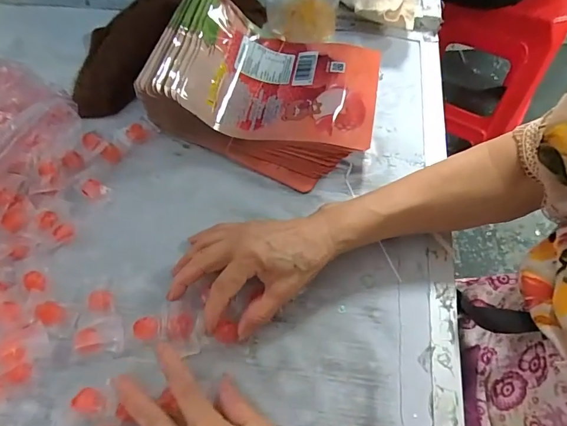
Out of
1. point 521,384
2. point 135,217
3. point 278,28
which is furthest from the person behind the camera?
point 278,28

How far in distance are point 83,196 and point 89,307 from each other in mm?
125

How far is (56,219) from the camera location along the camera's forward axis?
418 millimetres

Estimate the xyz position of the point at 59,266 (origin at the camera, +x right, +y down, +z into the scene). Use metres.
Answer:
(-0.228, 0.055, 0.401)

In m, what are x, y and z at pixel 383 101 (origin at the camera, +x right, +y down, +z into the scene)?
(0.125, -0.139, 0.493)

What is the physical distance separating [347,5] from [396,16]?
7.9 cm

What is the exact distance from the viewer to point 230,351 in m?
0.353

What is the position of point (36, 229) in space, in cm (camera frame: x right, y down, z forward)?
(-25.6, 1.7, 40.8)

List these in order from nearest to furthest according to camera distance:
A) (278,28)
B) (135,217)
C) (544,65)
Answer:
(135,217) < (278,28) < (544,65)

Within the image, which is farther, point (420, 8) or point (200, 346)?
point (420, 8)

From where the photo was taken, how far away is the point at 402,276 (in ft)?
1.269

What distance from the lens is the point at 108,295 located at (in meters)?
0.380

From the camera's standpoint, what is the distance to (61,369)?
35.8 centimetres

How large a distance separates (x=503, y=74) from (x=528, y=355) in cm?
136.5

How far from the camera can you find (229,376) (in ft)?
1.126

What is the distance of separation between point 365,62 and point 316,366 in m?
0.348

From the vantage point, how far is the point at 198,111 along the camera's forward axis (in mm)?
413

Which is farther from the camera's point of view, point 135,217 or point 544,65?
point 544,65

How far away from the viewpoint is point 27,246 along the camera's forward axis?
0.402 m

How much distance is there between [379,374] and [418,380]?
3.3 cm

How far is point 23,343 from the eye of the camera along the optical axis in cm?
33.8

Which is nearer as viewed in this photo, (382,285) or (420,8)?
(382,285)

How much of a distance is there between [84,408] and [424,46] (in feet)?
1.901
